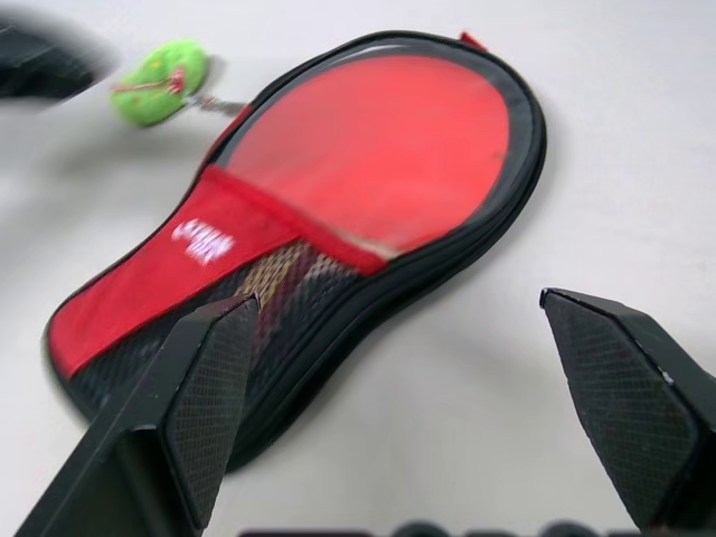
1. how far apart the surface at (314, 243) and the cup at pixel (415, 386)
Cup not found
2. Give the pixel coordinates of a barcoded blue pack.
Barcoded blue pack not found
3. At which pixel can you see the paddle, and how far away, in cm?
(278, 272), 19.3 cm
4. which one closer to camera, the small green charm or the surface at (163, 351)?
The surface at (163, 351)
